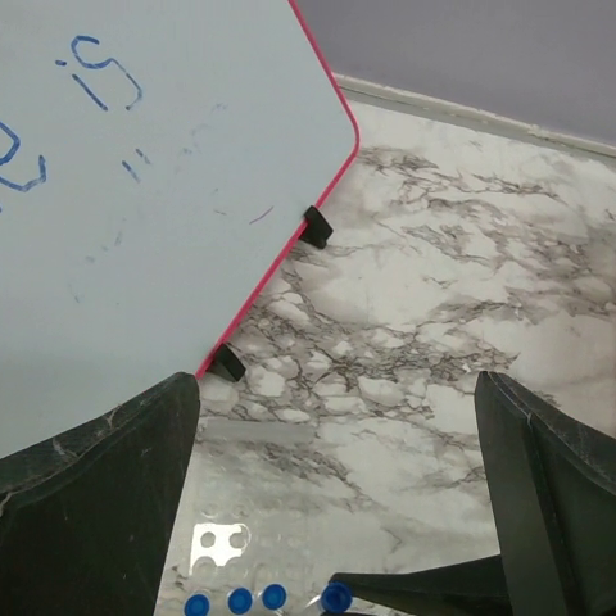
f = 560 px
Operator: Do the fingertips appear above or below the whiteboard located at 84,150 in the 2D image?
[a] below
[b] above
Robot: a
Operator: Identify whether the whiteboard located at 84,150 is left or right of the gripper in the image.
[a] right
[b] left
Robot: b
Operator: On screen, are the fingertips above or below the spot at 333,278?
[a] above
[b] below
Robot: b
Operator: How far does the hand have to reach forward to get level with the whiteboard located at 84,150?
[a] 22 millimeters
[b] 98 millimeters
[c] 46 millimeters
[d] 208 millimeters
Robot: d
